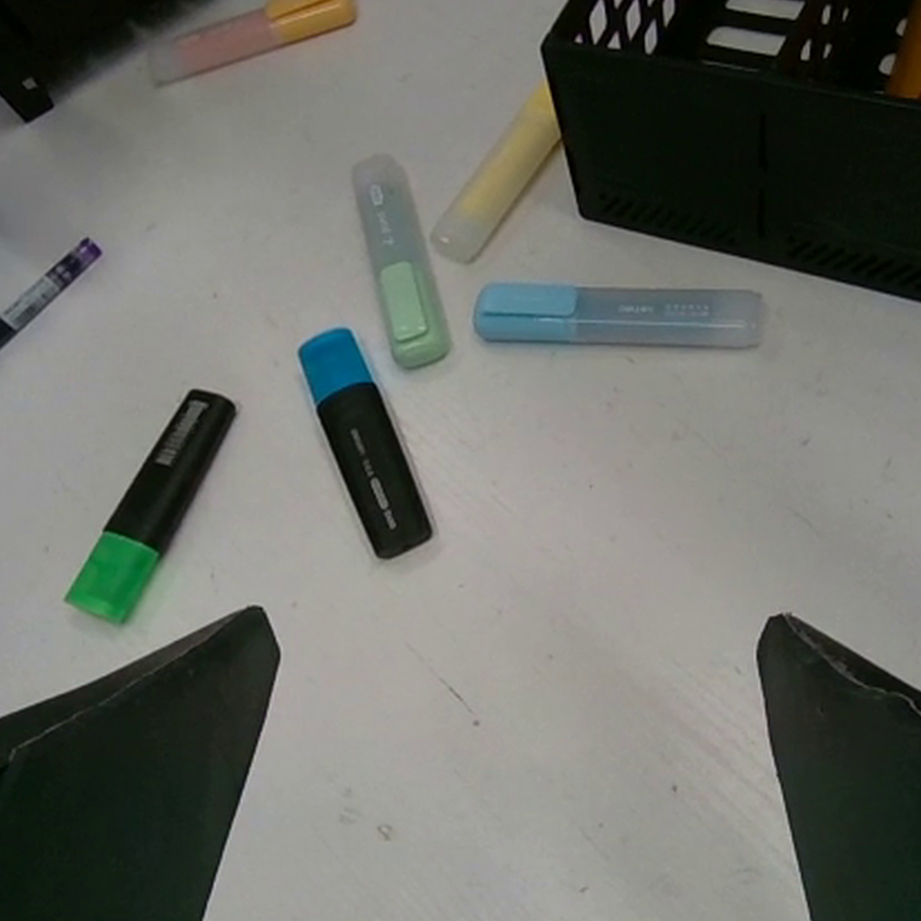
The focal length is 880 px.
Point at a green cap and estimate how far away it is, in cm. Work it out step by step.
Position in the image: (110, 586)
Opposite edges: (93, 614), (133, 542)
Span in the image = sqrt((133 - 93)**2 + (614 - 542)**2) = 82 px
Actual span ~ 3.2 cm
Distance from the camera = focal length * actual span / span in the image = 880 * 3.2 / 82 = 34.3 cm
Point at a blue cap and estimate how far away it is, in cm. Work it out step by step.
Position in the image: (332, 359)
Opposite edges: (306, 375), (361, 352)
Span in the image = sqrt((361 - 306)**2 + (375 - 352)**2) = 60 px
Actual span ~ 2.5 cm
Distance from the camera = focal length * actual span / span in the image = 880 * 2.5 / 60 = 36.7 cm
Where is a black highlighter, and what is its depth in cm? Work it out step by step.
Position in the image: (352, 408)
Opposite edges: (333, 455), (395, 430)
Span in the image = sqrt((395 - 333)**2 + (455 - 430)**2) = 67 px
Actual span ~ 2.7 cm
Distance from the camera = focal length * actual span / span in the image = 880 * 2.7 / 67 = 35.5 cm
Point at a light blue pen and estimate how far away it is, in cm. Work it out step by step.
Position in the image: (515, 312)
Opposite edges: (477, 311), (761, 319)
Span in the image = sqrt((761 - 477)**2 + (319 - 311)**2) = 284 px
Actual span ~ 11.4 cm
Distance from the camera = focal length * actual span / span in the image = 880 * 11.4 / 284 = 35.3 cm
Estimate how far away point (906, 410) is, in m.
0.323
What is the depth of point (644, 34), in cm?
37.3
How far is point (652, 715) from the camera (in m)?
0.299
